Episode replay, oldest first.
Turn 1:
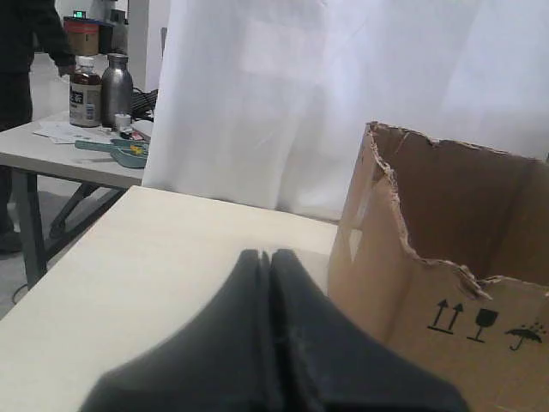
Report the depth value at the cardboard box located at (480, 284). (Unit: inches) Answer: 8.6 in
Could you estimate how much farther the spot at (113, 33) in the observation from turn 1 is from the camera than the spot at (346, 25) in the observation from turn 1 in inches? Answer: 197.2 in
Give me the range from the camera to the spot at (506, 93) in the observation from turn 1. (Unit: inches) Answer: 25.1 in
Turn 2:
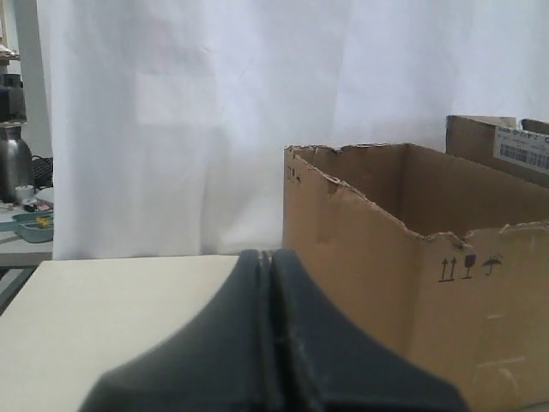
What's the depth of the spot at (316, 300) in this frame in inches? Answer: 3.5 in
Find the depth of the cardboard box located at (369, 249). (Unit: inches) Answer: 15.5 in
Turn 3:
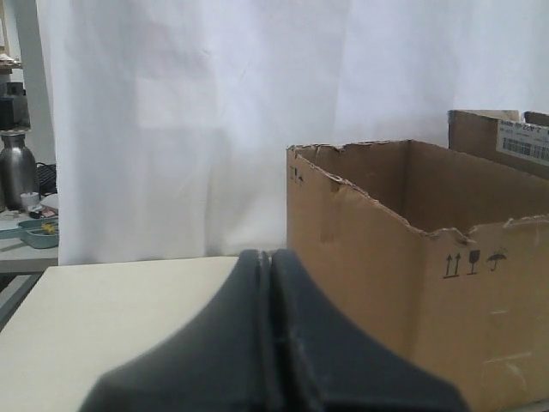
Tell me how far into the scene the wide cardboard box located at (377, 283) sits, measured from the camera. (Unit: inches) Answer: 15.4 in
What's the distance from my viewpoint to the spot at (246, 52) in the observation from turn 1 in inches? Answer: 24.7 in
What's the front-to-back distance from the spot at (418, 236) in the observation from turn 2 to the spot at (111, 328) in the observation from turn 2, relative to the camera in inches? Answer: 7.8 in
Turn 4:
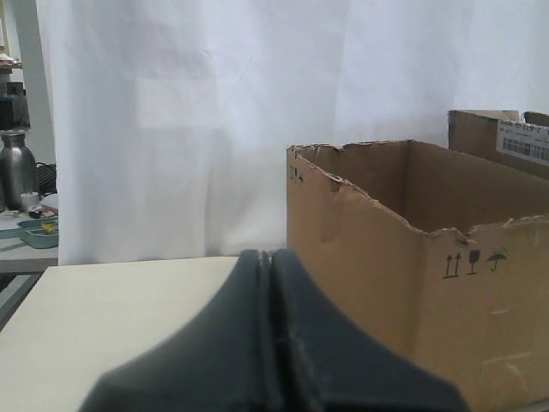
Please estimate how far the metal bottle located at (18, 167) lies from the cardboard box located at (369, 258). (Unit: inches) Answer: 34.9 in
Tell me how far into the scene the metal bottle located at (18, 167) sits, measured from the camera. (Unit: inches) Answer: 38.3 in
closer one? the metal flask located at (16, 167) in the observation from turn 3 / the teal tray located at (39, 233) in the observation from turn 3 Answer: the teal tray
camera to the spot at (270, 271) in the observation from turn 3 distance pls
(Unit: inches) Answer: 4.1 in
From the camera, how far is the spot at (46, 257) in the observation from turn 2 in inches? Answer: 29.0 in
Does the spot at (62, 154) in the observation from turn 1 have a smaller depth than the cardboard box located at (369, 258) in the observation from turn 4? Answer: nope
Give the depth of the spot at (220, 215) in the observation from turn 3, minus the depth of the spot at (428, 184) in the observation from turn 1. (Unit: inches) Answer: 6.5 in
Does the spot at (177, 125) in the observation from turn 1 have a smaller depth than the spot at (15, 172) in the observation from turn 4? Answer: yep
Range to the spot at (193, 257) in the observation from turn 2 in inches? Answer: 28.2 in
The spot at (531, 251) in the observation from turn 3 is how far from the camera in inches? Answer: 14.0 in
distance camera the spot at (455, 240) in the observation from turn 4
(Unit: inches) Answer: 12.8 in
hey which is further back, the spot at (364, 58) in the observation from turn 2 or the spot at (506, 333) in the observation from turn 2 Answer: the spot at (364, 58) in the observation from turn 2
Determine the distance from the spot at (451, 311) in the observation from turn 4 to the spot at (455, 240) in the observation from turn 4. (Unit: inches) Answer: 2.6 in
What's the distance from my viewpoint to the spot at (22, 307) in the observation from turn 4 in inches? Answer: 22.7 in
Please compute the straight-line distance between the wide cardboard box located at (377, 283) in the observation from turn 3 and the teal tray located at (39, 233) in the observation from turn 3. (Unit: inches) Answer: 26.7 in
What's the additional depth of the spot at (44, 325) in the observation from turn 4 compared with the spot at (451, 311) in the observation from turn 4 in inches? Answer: 7.3 in
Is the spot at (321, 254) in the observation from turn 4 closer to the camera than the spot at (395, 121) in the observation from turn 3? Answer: yep
